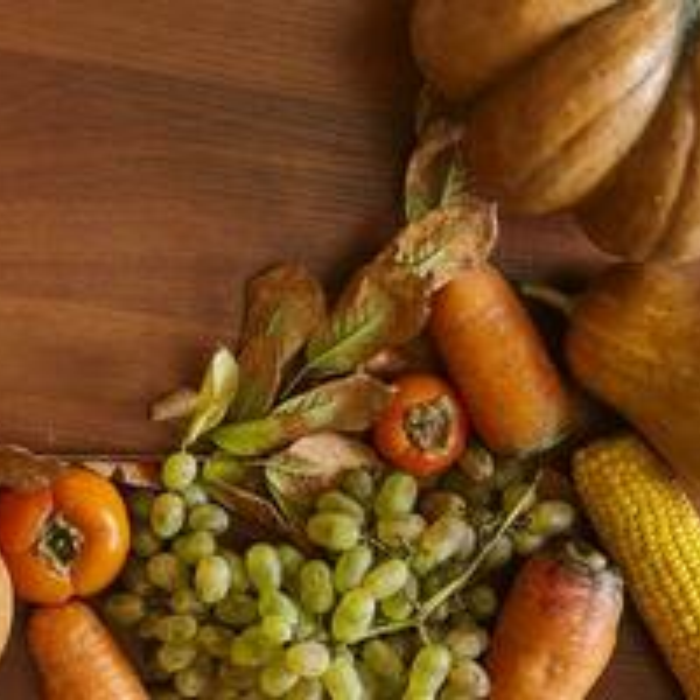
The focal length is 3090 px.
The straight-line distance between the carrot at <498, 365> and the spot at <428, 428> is 0.04 meters.
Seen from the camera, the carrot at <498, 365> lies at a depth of 1.38 meters.
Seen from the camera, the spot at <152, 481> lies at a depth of 1.38 meters.
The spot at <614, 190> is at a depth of 1.33 meters.
